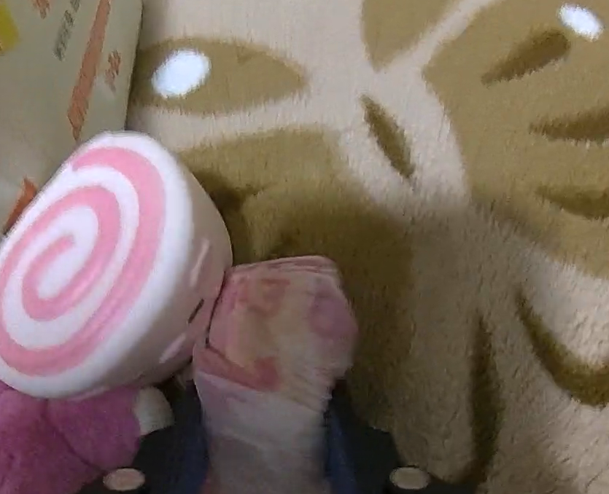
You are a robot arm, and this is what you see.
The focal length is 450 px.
### Is the point at [350, 424] more than 140 mm from where the picture was taken?
No

### How much further from the camera does the point at [68, 111] appear to be than the point at [343, 442] in millimeters? Use a full sentence.
The point at [68, 111] is farther from the camera than the point at [343, 442] by 41 mm.

### So how far is the point at [4, 423] from the point at [548, 335] in millimeters? Use a full sentence.
distance from the point at [4, 423] to the point at [548, 335] is roughly 166 mm

### Give an estimate of the distance between the point at [350, 424] and the point at [343, 442]. (Unit: millimeters) Use a full sentence.
From the point at [350, 424] to the point at [343, 442] it is 7 mm.

### Less than 54 mm between the lens and the point at [548, 335]?
No

